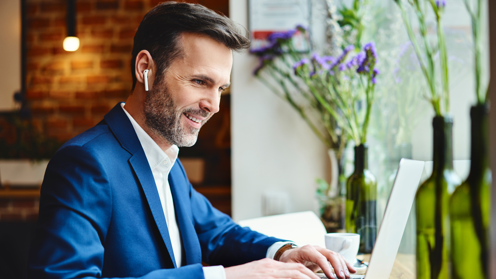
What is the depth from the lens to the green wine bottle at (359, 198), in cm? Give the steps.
Edge pixels: (361, 143), (360, 252)
True size across the view: about 36.1 cm
Size in the image = sqrt((361 - 360)^2 + (252 - 143)^2) = 109 px
Focal length: about 360 px
Distance = focal length * true size / size in the image = 360 * 36.1 / 109 = 119.2 cm
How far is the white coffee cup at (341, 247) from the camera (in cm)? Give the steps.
Edge pixels: (325, 243), (359, 243)
True size across the view: about 9.0 cm
Size in the image = 359 - 325 = 34 px
Distance = focal length * true size / size in the image = 360 * 9.0 / 34 = 95.3 cm
